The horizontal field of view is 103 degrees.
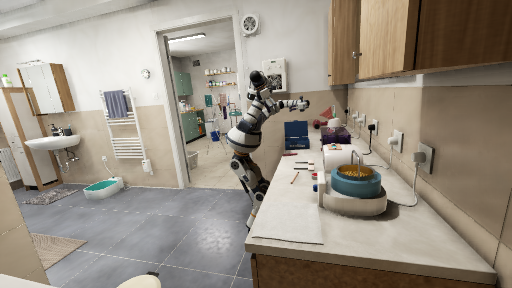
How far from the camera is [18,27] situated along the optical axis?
8.894 ft

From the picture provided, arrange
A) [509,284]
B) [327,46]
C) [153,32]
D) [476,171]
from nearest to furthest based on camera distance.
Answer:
[509,284] → [476,171] → [327,46] → [153,32]

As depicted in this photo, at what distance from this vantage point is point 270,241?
0.541 metres

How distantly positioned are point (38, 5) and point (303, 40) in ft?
10.572

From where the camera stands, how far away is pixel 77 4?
2.340 m

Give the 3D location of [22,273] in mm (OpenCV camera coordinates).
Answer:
(-1346, 746, 1174)

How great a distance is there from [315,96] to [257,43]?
32.70 inches

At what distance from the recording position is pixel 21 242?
117.2 cm

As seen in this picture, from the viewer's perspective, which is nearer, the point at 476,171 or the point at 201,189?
the point at 476,171

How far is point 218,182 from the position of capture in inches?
118.69

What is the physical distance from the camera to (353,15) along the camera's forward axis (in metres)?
1.550

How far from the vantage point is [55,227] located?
2.214 metres

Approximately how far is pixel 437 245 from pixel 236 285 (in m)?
1.252

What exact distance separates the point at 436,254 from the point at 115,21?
344.8 cm

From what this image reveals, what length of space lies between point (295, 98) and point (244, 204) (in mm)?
1321

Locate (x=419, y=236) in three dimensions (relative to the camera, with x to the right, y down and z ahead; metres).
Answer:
(0.412, 0.233, 0.514)

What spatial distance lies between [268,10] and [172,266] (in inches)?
96.60

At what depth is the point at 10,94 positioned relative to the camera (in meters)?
2.940

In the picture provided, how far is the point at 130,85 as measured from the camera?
2692mm

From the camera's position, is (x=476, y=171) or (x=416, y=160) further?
(x=416, y=160)

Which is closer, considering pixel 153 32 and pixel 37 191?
pixel 153 32

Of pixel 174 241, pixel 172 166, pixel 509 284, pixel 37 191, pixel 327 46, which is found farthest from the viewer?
pixel 37 191

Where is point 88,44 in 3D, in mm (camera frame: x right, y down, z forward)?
(-2218, -1318, 2698)
